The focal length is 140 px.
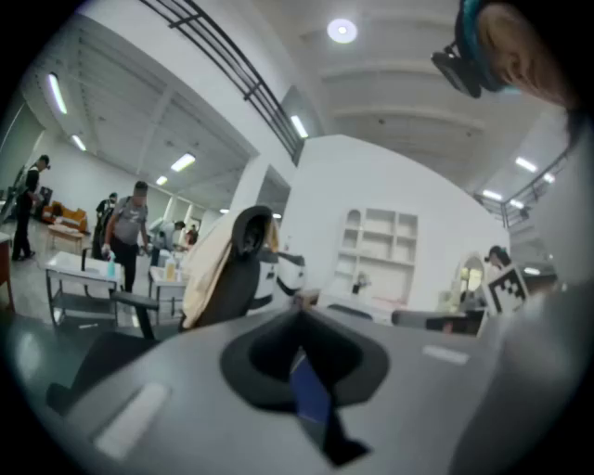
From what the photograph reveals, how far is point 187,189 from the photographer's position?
157.69 inches

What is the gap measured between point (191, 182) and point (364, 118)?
632.6 centimetres

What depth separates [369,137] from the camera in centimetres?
450.6

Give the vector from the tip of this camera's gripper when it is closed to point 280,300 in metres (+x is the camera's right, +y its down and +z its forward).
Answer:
(-0.210, 0.656, 1.383)

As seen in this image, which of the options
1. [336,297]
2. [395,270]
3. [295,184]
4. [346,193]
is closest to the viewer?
[336,297]

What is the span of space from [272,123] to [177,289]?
9.576ft

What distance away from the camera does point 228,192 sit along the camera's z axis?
4.278m

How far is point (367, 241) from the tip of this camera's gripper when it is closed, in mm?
1949

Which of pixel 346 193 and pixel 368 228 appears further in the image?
pixel 346 193

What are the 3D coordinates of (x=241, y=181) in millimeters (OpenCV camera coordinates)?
(-812, -805, 1836)

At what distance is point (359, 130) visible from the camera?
14.222 feet

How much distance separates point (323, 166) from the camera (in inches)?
97.94

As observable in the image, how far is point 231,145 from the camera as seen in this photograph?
2.035m

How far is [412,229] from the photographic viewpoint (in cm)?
159.1

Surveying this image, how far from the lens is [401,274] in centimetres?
158.8

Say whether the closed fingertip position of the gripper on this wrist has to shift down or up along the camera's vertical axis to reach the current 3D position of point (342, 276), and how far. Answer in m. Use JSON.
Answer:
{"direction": "down", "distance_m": 0.477}

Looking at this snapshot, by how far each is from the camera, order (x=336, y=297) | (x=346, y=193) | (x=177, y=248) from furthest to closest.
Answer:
1. (x=177, y=248)
2. (x=346, y=193)
3. (x=336, y=297)

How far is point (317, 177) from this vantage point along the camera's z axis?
2470 mm

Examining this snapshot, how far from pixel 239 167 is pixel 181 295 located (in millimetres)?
2696

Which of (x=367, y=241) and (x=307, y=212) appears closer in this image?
(x=367, y=241)

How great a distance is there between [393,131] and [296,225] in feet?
17.579

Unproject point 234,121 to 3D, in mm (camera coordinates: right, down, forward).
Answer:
(-786, -1419, 1331)

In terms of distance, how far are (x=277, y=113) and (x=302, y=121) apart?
2683 millimetres

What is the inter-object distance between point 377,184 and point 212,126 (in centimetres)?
275.3

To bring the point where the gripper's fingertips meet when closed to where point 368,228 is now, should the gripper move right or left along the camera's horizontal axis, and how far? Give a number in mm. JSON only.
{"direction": "right", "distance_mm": 975}

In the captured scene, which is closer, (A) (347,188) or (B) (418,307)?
(B) (418,307)

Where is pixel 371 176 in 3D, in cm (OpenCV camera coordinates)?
(121.2, -101.2, 205.8)
